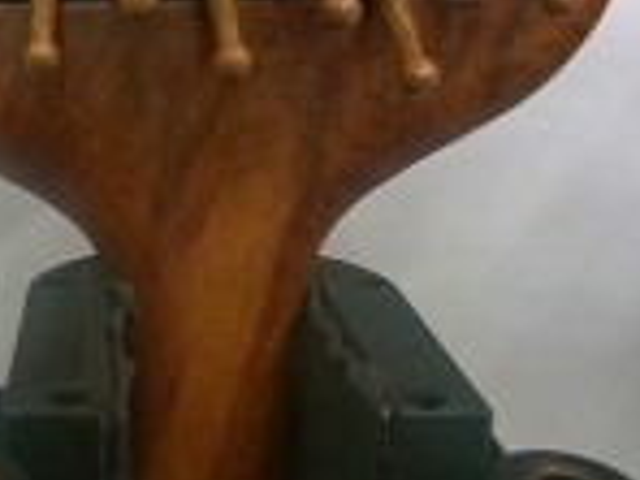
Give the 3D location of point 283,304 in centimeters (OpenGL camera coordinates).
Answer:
(-0.4, -0.6, -8.4)

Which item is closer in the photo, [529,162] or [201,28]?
[201,28]

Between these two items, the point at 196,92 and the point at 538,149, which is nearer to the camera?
the point at 196,92

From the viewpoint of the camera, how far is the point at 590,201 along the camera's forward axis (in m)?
0.28

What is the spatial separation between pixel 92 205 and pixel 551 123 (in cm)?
24.1

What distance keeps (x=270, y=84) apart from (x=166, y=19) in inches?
0.40

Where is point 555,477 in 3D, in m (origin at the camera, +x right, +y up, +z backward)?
(0.017, -0.018, -0.075)

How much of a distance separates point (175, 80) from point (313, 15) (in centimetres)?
1.2

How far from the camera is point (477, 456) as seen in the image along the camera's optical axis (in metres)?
0.07

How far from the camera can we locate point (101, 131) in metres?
0.08

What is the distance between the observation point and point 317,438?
0.269 feet

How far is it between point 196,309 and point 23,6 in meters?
0.03

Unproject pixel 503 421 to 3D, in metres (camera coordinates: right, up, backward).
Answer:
(0.039, -0.040, -0.217)

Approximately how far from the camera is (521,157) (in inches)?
11.34

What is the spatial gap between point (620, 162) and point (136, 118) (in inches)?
9.25

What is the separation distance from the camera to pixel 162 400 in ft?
0.27

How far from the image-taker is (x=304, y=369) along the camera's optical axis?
0.279 feet

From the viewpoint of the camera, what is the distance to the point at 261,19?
79 millimetres

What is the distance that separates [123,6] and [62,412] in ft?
0.11

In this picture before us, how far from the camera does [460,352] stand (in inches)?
9.07
